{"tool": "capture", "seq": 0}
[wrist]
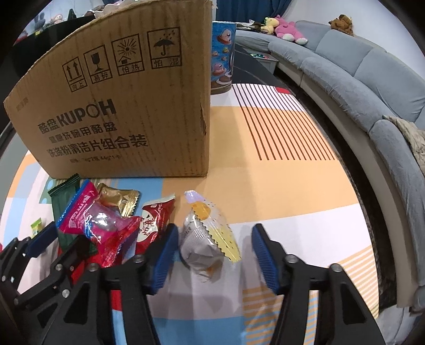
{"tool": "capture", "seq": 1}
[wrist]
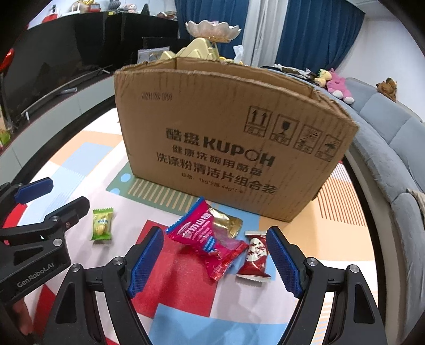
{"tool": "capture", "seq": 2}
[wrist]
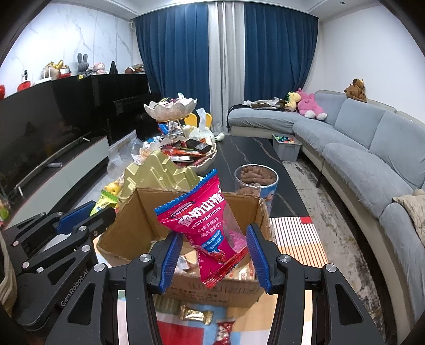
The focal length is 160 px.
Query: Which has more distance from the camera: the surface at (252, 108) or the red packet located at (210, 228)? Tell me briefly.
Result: The surface at (252, 108) is the more distant one.
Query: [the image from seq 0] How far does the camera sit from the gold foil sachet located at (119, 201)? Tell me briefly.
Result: About 13.7 cm from the camera.
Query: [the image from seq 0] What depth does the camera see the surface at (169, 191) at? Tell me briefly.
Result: Approximately 15.7 cm.
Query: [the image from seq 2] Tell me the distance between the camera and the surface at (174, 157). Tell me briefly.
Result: About 48.6 cm from the camera.
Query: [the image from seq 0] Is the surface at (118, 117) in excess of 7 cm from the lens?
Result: yes
